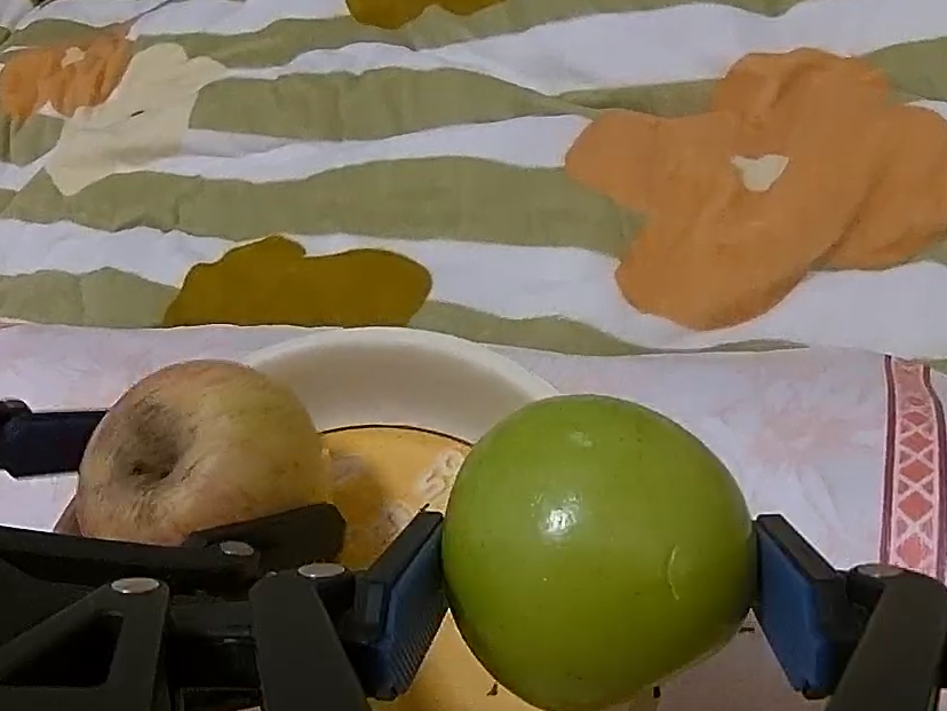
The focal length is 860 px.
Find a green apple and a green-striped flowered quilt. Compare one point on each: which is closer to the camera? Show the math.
Green apple: pixel (597, 547), depth ≈ 11.5 cm
Green-striped flowered quilt: pixel (694, 104), depth ≈ 62.9 cm
Compare the depths: 11.5 < 62.9
Answer: green apple
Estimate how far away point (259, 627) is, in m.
0.083
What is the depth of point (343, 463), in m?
0.258
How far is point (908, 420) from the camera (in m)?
0.236
